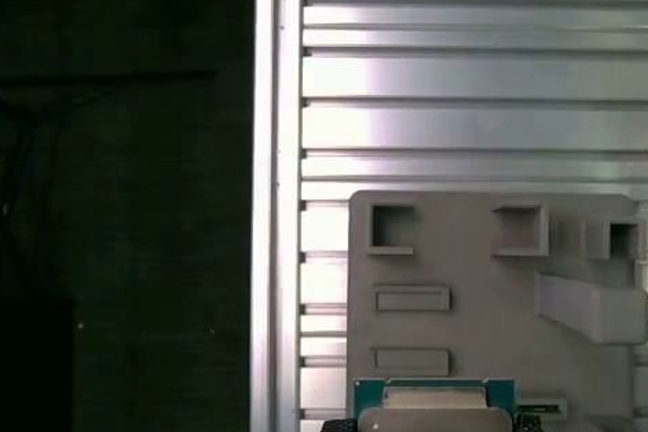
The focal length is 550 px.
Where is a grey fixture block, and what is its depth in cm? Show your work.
Location: (608, 314)
Endpoints: (586, 337), (594, 283)
Size in the image = √((594 - 586)² + (337 - 283)²) = 55 px
Actual size ≈ 2.9 cm
Distance from the camera = focal length × actual size / size in the image = 550 × 2.9 / 55 = 29.0 cm
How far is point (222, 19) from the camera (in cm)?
126.1
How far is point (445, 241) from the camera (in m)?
0.415
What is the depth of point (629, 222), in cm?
37.9
